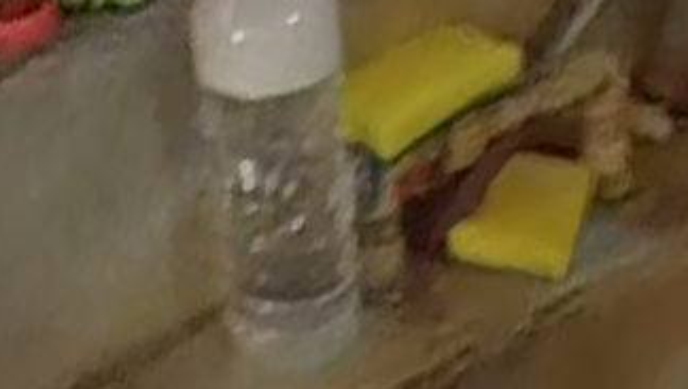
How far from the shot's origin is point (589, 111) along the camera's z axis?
1008mm

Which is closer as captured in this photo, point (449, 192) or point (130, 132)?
point (130, 132)

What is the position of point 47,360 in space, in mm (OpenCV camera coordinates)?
(-165, 92, 928)

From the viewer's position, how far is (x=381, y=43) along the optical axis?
0.915 m

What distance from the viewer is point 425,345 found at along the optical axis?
0.967 metres

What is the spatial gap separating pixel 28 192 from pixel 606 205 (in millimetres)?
368

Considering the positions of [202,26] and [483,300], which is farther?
[483,300]

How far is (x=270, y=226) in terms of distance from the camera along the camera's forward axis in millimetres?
900

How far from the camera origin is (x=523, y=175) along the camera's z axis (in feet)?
3.299

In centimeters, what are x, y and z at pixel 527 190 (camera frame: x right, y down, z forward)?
(10.9, -0.2, 101.0)

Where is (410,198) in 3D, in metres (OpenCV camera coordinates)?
(0.039, 0.003, 0.983)

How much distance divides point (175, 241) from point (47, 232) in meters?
0.069

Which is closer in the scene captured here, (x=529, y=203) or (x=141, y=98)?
(x=141, y=98)

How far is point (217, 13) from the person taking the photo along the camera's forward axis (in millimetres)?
825

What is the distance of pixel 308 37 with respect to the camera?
847 millimetres

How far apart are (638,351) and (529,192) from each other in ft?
0.422

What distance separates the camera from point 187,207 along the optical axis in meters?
0.904

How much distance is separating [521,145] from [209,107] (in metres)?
0.210

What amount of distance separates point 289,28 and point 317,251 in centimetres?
13.8

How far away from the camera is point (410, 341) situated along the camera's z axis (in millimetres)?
967

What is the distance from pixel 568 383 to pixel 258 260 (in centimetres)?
23.2
